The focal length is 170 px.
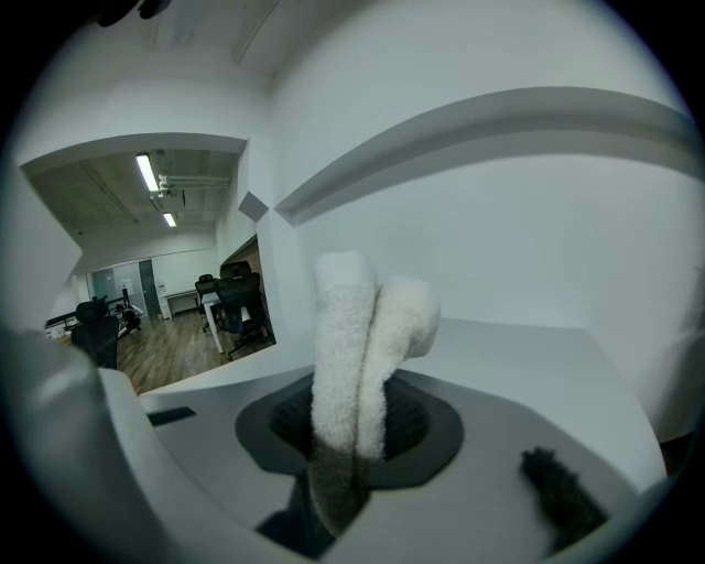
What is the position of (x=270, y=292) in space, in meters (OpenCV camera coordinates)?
(-0.750, 0.088, 1.383)

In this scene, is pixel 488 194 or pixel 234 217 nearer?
pixel 488 194

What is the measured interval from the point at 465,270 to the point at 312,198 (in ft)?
3.32

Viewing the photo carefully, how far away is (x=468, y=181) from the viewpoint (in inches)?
18.24

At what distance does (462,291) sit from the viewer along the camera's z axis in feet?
1.86

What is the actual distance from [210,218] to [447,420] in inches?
252.67

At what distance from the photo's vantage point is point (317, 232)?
1.08 meters

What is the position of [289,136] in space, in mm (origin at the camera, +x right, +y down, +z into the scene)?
(-446, -996, 869)

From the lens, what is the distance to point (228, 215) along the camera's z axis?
268.6cm

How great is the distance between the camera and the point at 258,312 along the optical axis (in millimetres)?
1864

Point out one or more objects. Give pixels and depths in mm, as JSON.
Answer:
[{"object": "cloth", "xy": [364, 342], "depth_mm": 79}]

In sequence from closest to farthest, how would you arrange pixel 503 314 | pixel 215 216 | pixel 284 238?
1. pixel 503 314
2. pixel 284 238
3. pixel 215 216

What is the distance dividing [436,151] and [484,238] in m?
0.38

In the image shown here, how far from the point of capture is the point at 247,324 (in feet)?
5.66

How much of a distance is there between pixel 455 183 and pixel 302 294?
127.7 cm

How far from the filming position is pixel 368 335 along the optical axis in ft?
0.28

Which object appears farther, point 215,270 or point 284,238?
point 215,270

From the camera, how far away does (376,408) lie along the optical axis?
0.235 feet
